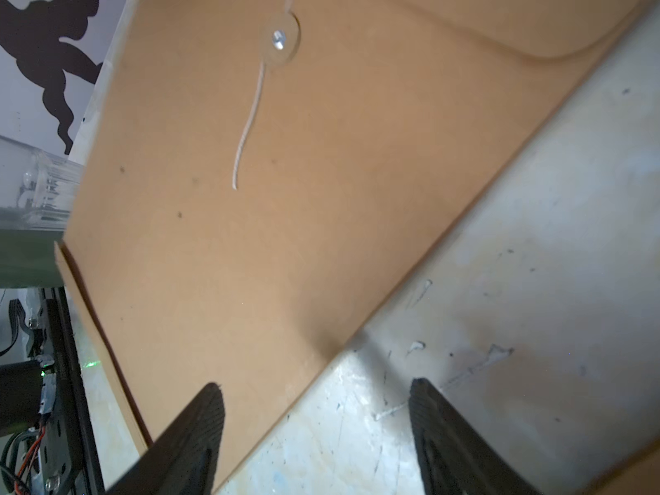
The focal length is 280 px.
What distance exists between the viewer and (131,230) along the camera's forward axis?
229mm

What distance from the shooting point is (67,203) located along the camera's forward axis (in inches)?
11.28

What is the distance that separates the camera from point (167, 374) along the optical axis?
7.44 inches

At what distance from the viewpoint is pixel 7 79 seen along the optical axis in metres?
0.343

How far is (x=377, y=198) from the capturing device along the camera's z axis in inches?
4.78

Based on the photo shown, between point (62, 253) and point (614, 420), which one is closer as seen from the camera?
point (614, 420)

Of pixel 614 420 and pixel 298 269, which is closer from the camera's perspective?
pixel 614 420

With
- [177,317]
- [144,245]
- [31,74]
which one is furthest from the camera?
[31,74]

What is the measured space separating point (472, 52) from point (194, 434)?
151 millimetres

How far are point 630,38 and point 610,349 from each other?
86 mm

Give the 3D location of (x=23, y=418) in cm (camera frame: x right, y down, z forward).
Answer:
(-30.0, 15.7, 25.9)

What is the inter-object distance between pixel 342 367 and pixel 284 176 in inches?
3.67

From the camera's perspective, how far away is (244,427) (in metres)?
0.151

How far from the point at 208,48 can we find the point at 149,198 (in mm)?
117

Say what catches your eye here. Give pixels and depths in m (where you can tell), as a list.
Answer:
- round fastener [279,38]: 0.157 m
- white string [249,120]

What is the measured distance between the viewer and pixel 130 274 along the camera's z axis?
8.80 inches

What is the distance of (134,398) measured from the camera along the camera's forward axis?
0.208 metres

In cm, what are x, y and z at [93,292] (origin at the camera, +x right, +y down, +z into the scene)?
(-23.0, 4.1, 25.7)
